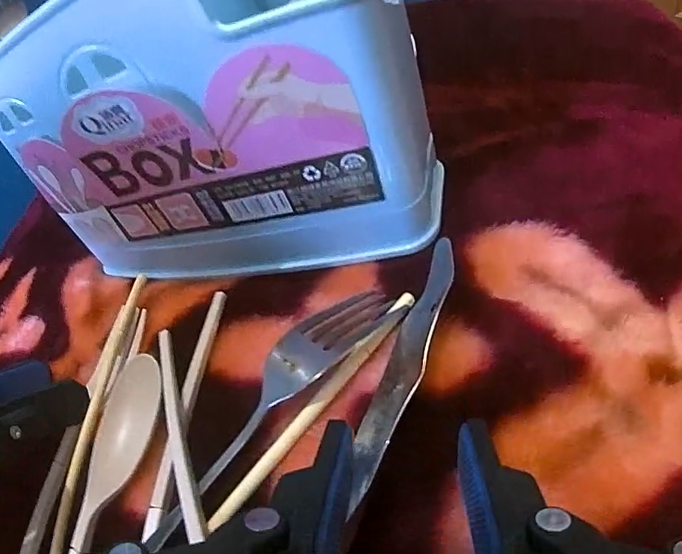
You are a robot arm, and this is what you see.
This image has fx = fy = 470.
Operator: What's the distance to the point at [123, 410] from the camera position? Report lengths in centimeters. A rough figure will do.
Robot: 16 centimeters.
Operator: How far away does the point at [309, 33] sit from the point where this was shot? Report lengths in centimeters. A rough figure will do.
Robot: 12 centimeters.
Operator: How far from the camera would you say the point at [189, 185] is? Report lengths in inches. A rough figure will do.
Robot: 7 inches.
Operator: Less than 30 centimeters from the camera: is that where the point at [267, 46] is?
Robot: Yep.
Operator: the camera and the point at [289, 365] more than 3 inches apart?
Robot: Yep.
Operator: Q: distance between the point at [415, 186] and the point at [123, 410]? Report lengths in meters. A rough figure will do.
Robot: 0.14 meters.
